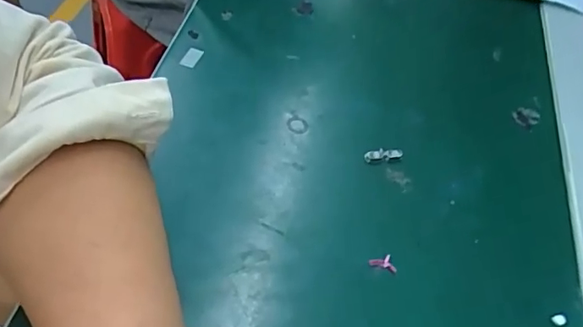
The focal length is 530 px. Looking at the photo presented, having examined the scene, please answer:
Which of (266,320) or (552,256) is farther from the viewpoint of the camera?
(552,256)

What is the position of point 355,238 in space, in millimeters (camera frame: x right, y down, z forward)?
(37, 44, 324)

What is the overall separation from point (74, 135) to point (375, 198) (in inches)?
7.49

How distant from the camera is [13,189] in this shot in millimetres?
233

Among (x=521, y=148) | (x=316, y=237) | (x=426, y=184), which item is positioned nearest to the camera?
(x=316, y=237)

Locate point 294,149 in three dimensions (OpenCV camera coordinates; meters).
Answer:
(0.002, -0.009, 0.362)

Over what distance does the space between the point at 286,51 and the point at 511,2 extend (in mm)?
238

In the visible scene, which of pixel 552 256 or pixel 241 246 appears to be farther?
pixel 552 256

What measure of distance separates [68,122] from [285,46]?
0.217 meters

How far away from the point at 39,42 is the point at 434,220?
0.842 feet

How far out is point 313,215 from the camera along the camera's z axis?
331 mm

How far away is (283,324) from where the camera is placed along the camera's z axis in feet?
0.948

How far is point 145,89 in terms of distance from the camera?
256mm

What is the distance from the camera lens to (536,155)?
1.288 ft

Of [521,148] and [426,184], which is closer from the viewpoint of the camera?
[426,184]

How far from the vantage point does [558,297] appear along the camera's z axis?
32.9cm

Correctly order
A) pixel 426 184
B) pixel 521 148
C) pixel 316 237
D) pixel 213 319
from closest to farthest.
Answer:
pixel 213 319 < pixel 316 237 < pixel 426 184 < pixel 521 148

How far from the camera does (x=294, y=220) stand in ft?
1.074

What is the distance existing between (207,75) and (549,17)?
322 mm

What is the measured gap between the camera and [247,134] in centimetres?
36.6

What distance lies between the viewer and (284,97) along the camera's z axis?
38.5 cm

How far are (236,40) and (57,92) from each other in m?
0.193

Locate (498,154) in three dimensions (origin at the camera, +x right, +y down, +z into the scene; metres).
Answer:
(0.142, -0.007, 0.389)
